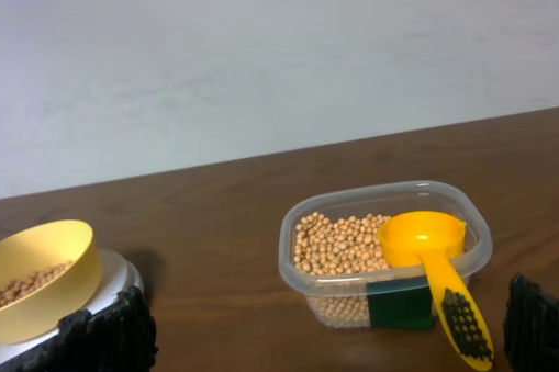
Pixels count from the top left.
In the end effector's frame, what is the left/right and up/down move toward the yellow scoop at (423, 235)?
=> right: 8.3 cm; down: 8.0 cm
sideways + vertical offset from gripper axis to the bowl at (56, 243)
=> left: 26.1 cm; down: 11.5 cm
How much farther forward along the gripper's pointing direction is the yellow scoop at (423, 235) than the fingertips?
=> 18.2 cm
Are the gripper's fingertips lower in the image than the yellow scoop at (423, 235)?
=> yes
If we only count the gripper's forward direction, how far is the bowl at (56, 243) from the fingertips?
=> 22.3 cm
